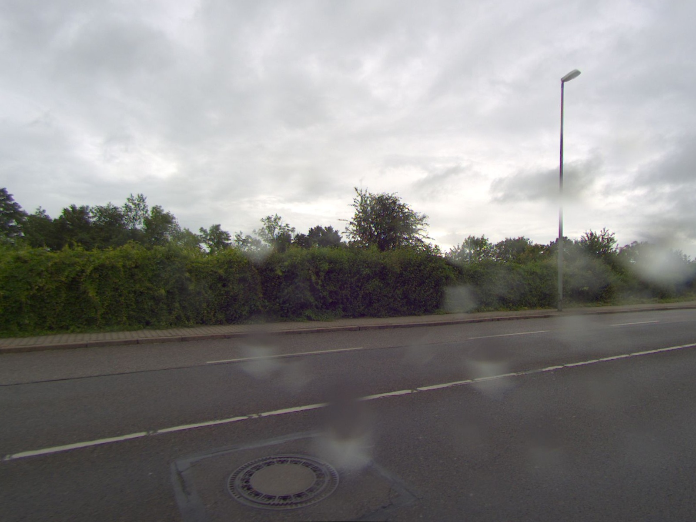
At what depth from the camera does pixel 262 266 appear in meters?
13.5

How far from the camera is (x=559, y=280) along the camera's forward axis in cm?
2157

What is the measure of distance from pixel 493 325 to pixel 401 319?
2.82m

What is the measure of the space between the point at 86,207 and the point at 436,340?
7331 cm

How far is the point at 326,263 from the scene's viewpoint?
1469 cm

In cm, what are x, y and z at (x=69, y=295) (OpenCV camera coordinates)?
(-697, 84, 1072)

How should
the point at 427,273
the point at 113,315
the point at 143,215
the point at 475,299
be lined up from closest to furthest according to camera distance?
1. the point at 113,315
2. the point at 427,273
3. the point at 475,299
4. the point at 143,215

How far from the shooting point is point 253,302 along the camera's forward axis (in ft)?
41.7

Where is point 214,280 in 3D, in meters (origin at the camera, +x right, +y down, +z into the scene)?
(-3.96, 0.55, 12.65)

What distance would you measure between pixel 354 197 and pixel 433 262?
631 cm

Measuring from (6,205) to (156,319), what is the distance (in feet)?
210

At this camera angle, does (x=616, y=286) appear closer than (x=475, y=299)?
No

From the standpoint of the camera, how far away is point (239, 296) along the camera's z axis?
12.8 meters

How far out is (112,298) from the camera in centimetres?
1113

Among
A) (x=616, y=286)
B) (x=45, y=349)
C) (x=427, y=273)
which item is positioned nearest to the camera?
(x=45, y=349)

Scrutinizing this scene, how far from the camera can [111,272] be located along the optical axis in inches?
445

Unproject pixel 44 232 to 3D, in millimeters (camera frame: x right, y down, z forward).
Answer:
(-45836, -4135, 64598)

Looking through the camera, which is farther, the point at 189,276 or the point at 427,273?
the point at 427,273

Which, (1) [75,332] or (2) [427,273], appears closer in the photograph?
(1) [75,332]

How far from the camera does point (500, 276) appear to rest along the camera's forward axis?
62.3 feet

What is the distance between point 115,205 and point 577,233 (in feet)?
222

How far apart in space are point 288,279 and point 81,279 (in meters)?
5.65

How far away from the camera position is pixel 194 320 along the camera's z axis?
12.1m
